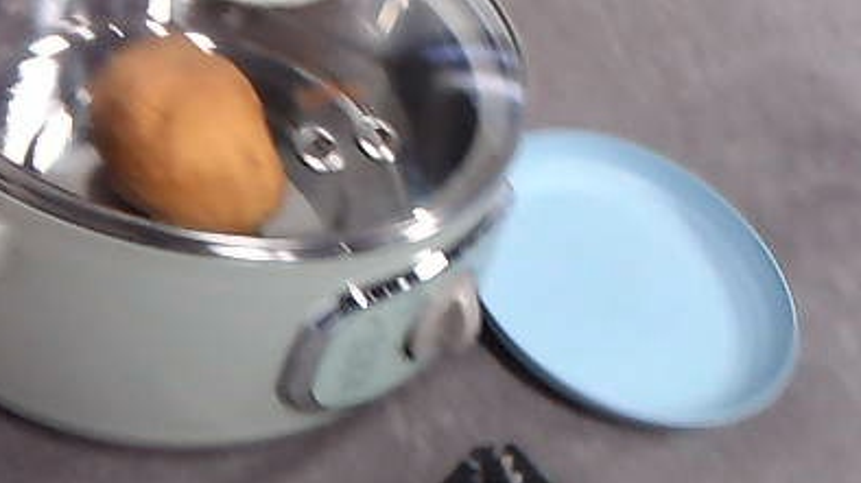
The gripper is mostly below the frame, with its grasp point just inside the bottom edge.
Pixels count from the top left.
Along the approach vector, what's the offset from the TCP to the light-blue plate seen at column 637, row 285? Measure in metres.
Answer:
about 0.399 m
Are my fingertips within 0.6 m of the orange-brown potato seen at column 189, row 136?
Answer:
yes
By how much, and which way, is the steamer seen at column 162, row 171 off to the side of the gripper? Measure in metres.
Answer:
left by 0.124 m
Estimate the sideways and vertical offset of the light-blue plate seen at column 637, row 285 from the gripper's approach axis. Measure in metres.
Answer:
right by 0.079 m, down by 0.124 m
